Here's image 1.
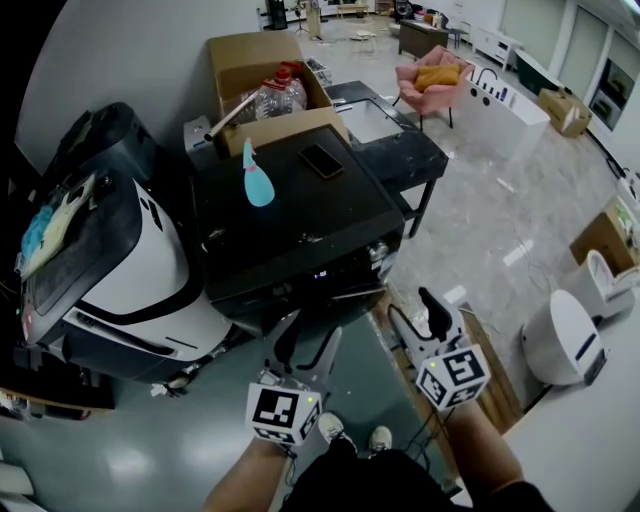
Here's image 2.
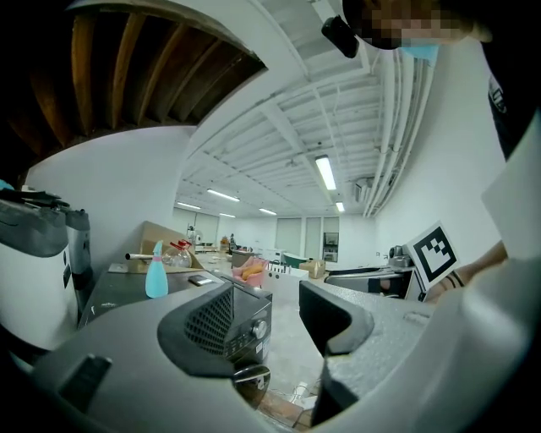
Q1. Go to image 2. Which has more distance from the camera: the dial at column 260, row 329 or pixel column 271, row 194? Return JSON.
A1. {"result": "pixel column 271, row 194"}

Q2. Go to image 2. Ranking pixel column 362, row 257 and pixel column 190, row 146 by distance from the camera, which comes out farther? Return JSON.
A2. {"result": "pixel column 362, row 257"}

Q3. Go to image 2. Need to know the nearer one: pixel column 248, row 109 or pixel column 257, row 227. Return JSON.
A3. {"result": "pixel column 248, row 109"}

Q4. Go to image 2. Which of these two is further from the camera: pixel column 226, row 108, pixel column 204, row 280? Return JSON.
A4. {"result": "pixel column 226, row 108"}

